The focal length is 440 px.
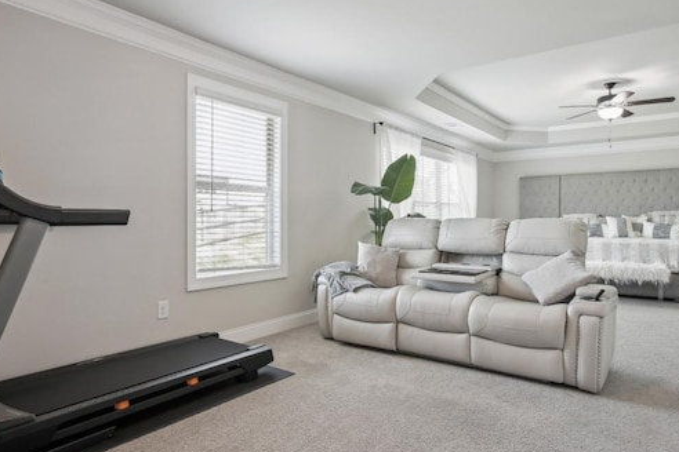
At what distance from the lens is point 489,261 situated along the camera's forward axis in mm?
3623

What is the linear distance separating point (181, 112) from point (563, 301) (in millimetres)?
3113

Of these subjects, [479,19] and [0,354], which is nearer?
[0,354]

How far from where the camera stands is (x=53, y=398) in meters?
2.16

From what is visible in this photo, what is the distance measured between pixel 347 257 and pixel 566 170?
17.4 ft

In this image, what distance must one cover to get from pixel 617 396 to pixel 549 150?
252 inches

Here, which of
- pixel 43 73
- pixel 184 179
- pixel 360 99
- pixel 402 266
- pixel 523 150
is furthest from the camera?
pixel 523 150

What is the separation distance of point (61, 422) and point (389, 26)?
10.0ft

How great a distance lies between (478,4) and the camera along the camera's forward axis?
112 inches

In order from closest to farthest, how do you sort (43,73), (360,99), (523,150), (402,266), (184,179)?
1. (43,73)
2. (184,179)
3. (402,266)
4. (360,99)
5. (523,150)

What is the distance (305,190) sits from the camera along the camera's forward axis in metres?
4.41

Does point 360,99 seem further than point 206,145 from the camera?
Yes

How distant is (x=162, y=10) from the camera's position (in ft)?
9.83

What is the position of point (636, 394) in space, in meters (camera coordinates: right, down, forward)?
(1.79, 1.02, 2.52)

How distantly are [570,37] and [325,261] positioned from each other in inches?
118

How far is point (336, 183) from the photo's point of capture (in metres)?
4.75

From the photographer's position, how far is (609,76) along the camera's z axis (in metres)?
4.76

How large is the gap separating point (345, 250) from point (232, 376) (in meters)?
2.33

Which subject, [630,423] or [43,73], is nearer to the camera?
[630,423]

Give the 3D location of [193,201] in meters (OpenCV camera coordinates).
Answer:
(-1.12, -0.19, 3.48)

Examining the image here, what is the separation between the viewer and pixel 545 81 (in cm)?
501

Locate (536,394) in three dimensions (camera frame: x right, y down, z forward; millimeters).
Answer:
(1192, 1021, 2571)

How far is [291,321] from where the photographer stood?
4264mm
